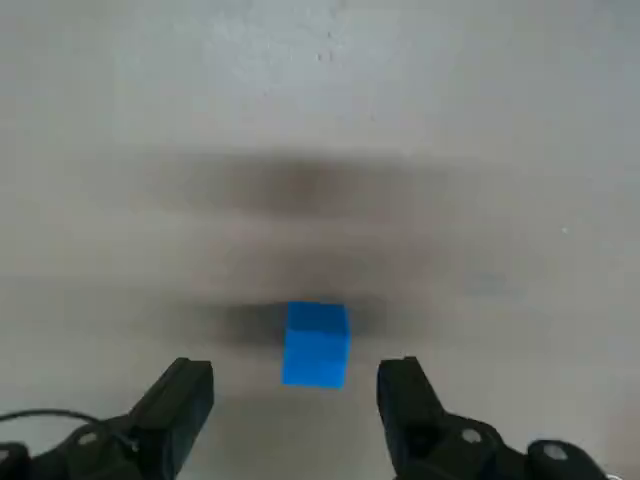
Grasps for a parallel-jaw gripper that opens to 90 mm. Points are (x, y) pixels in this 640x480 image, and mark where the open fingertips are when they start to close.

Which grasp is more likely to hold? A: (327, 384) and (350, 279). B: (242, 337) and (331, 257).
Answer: A

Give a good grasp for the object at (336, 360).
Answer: [[267, 329], [360, 337]]

